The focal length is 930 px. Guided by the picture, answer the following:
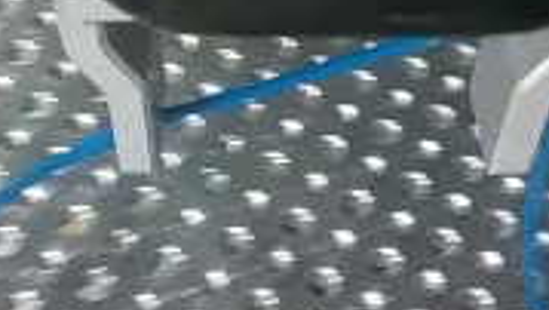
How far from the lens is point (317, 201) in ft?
0.914

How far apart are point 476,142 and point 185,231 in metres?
0.100

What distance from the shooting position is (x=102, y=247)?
0.848 ft

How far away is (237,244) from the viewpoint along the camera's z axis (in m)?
0.268

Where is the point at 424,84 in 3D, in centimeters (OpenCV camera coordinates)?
(5.0, -2.3, 30.8)

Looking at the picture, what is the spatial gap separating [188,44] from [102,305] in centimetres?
9.0

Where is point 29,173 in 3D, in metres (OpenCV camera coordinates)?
(-0.070, 0.005, 0.264)

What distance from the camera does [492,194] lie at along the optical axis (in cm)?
29.1

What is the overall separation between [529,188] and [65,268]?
144mm

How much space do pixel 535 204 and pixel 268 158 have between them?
0.278ft

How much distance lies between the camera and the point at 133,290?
25.4 centimetres

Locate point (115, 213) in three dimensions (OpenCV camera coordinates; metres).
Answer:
(-0.045, 0.017, 0.264)

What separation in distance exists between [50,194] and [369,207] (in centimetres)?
9.4

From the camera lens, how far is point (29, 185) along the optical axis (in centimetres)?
26.2

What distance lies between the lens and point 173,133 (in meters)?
0.281

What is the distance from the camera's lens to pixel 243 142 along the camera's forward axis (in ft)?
0.931

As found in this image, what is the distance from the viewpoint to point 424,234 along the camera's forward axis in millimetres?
280

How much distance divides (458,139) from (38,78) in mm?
133
